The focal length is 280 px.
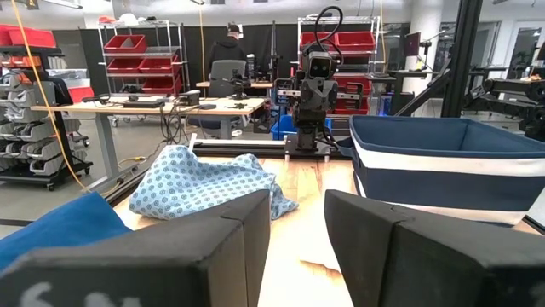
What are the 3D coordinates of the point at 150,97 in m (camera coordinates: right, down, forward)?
(-1.102, -0.514, 2.430)

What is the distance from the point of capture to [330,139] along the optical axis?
81.5 cm

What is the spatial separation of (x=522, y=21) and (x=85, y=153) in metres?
6.205

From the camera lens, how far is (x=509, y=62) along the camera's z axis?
4.271 metres

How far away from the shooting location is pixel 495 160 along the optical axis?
39.3 cm

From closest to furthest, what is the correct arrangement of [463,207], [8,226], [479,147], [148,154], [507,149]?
1. [463,207]
2. [507,149]
3. [479,147]
4. [8,226]
5. [148,154]

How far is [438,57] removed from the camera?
159.11 inches

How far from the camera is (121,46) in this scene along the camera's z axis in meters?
4.168

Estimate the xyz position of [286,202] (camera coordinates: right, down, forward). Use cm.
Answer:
(2.1, 8.3, 49.3)

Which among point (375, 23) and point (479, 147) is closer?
point (479, 147)

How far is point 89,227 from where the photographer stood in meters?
0.306

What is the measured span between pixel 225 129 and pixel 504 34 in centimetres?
472.4

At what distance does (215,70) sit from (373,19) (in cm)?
275.6

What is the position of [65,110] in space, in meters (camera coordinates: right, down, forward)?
(-1.581, -0.341, 2.056)

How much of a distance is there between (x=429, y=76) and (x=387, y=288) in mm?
4432

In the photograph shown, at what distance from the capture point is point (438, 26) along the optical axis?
4157 mm

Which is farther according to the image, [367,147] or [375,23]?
[375,23]

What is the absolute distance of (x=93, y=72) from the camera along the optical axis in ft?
14.769

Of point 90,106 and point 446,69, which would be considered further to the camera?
point 90,106

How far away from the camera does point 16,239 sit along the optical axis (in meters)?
0.275

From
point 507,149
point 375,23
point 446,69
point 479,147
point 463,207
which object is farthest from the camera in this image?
point 375,23

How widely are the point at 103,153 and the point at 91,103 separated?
1.857ft

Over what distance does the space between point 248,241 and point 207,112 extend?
1989 mm
